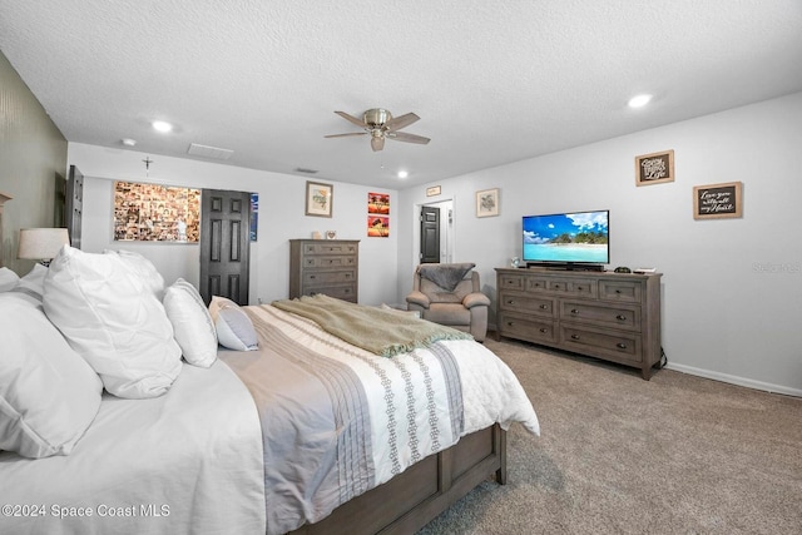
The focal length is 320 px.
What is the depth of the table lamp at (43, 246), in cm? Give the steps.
Edges: (18, 243), (69, 243)
Physical span ~ 35.0 cm
Apparent span = 69 - 18 = 51 px
Distance = focal length * physical span / apparent span = 320 * 35.0 / 51 = 219.6 cm
